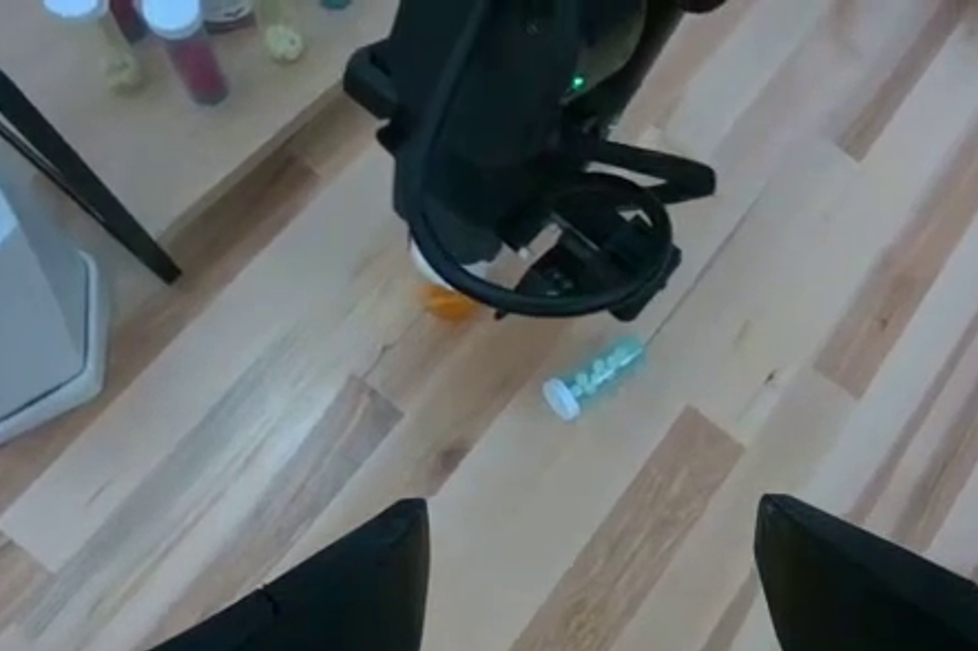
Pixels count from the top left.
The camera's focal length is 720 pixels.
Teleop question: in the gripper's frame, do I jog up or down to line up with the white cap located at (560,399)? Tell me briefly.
Move the gripper down.
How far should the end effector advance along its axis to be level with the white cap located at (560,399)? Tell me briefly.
Approximately 297 mm.
